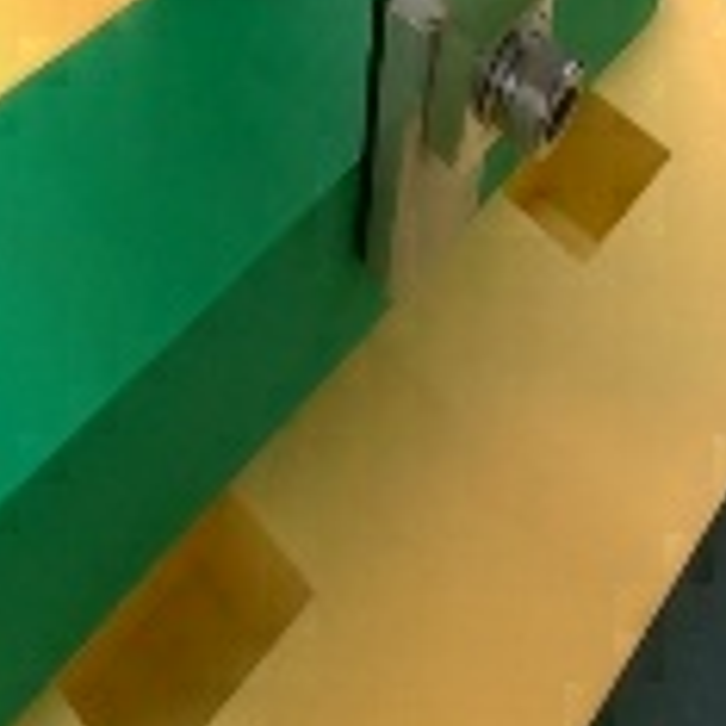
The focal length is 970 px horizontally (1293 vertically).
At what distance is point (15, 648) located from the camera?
105 millimetres

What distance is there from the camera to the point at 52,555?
0.335 feet

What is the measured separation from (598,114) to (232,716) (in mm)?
122

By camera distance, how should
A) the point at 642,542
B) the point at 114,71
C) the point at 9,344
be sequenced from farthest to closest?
the point at 642,542, the point at 114,71, the point at 9,344

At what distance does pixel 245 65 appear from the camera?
12.7 cm

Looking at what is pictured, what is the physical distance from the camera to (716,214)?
0.610ft

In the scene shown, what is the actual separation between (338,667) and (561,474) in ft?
0.142

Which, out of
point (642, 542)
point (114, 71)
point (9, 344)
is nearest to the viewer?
point (9, 344)

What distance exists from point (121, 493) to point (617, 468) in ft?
0.264

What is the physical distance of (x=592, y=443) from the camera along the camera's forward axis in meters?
0.155

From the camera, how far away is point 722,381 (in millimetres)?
166

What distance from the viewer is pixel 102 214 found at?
11.0 cm

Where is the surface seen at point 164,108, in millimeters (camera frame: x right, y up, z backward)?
(-25, 24, -121)

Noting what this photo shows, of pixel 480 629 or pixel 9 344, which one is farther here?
pixel 480 629

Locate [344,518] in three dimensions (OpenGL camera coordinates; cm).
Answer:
(-0.3, -1.7, -14.1)

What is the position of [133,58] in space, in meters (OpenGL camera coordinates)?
(-0.030, 0.030, -0.124)

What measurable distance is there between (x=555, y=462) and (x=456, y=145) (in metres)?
0.053

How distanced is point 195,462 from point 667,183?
0.108 m

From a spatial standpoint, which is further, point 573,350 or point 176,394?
point 573,350

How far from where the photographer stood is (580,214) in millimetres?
214

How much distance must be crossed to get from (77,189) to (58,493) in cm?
2.9

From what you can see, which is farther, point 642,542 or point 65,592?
point 642,542

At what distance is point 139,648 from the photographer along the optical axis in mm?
154
